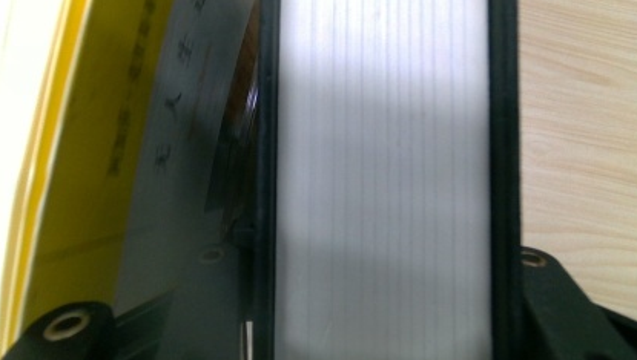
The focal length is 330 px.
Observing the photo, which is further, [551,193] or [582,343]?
[551,193]

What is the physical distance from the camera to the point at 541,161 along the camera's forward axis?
0.828 feet

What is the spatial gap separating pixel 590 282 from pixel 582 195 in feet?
0.219

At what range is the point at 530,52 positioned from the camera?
25.2cm

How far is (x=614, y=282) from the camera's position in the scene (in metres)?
0.249

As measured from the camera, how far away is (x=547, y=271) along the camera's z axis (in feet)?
0.228

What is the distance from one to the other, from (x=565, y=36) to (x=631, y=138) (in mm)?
92

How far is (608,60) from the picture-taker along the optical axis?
249 millimetres

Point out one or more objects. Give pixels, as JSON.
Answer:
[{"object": "black book", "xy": [384, 150]}, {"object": "yellow book", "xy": [80, 150]}]

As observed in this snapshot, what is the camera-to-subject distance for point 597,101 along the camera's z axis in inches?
9.82

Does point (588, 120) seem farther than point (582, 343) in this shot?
Yes

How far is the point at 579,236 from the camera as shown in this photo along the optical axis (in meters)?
0.251

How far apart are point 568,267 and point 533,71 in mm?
153

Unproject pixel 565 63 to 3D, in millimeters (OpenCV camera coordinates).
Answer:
(188, -89, 251)

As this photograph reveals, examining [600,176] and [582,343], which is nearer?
[582,343]

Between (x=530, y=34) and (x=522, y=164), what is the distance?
10.0 cm

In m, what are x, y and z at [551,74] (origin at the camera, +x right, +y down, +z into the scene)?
(0.178, -0.081, 0.251)

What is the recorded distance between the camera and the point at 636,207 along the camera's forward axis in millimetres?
248
